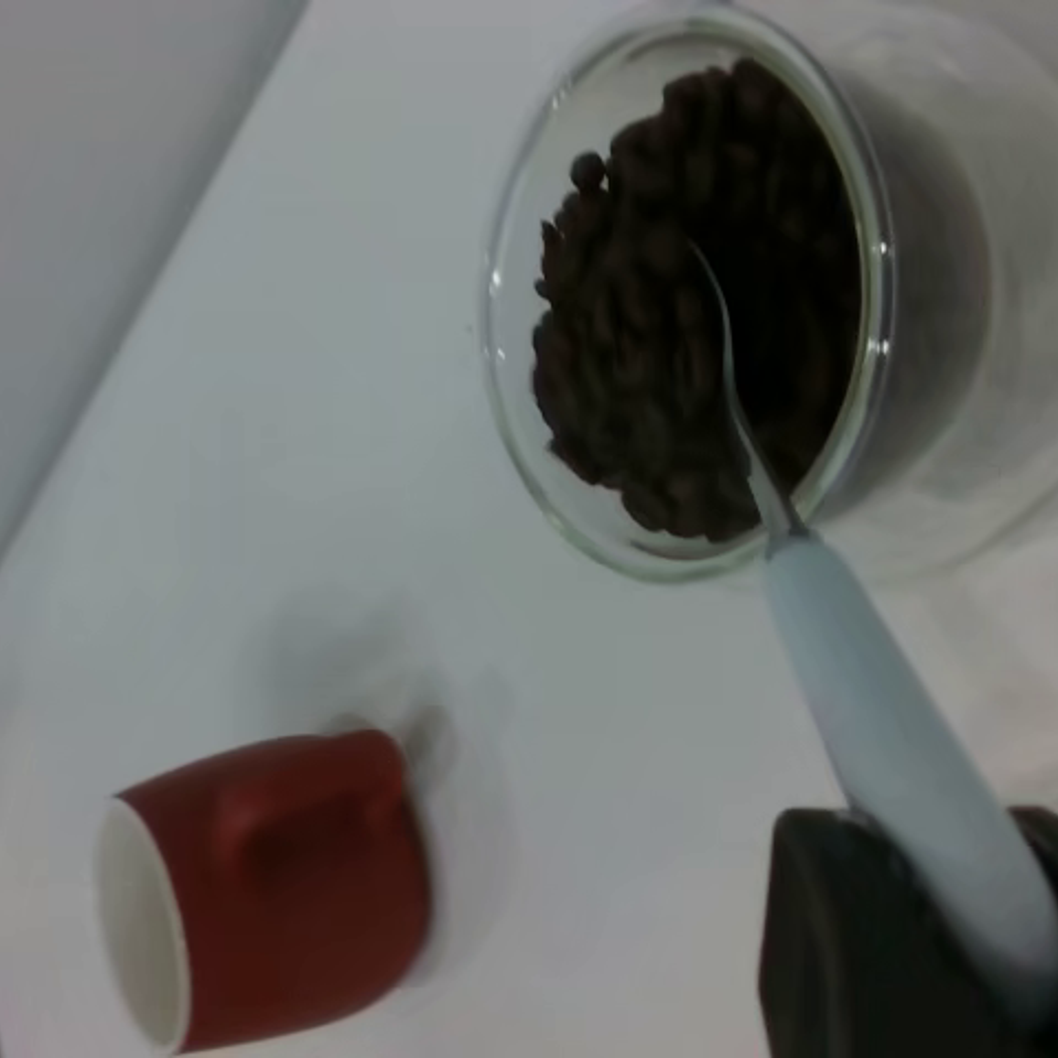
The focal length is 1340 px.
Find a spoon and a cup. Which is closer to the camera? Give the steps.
Spoon: at (902, 770), depth ≈ 11.9 cm
Cup: at (261, 869), depth ≈ 39.2 cm
Comparison: 11.9 < 39.2
Closer to the camera: spoon
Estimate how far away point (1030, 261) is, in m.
0.24
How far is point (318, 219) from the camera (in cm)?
44.1
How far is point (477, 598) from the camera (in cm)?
38.9
